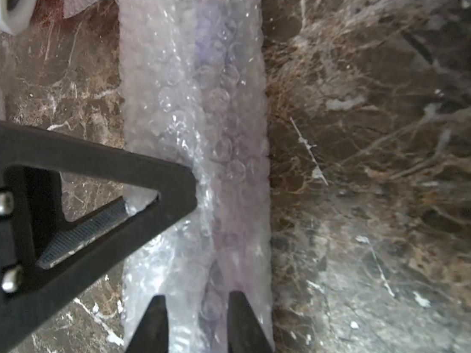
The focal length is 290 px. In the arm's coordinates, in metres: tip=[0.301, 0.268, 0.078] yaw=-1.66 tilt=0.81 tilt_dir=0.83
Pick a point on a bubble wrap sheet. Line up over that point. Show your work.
Bubble wrap sheet: at (174, 41)
Spot straight below the gripper: (283, 251)
Gap right in the image ≈ -0.021 m
Gap up in the image ≈ 0.089 m
Image right, in the arm's axes = (cos(yaw), sin(yaw)) = (cos(-1.66), sin(-1.66)) = (-0.089, -0.996)
Image up, in the arm's axes = (-sin(yaw), cos(yaw)) = (0.996, -0.089)
Move = gap right × image right + gap up × image up = -0.021 × (-0.089, -0.996) + 0.089 × (0.996, -0.089) = (0.091, 0.013) m
Target = tip + move = (0.301, 0.268) + (0.091, 0.013) = (0.392, 0.281) m
Distance to move = √(0.091² + 0.013²) = 0.092 m
Lined up before moving (within 0.02 m)? 0.092 ≥ 0.02, so no
